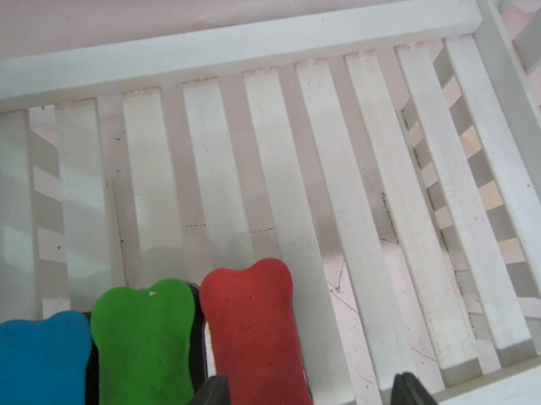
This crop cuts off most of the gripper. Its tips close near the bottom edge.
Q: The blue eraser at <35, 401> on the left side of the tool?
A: yes
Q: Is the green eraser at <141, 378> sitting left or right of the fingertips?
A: left
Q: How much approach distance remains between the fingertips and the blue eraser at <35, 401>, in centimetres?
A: around 0.6 cm
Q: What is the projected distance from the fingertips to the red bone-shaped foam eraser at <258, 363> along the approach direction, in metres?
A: around 0.018 m
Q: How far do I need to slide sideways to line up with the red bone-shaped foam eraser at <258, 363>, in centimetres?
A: left 2.0 cm
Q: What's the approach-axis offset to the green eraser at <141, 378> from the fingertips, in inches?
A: around 0.5 in
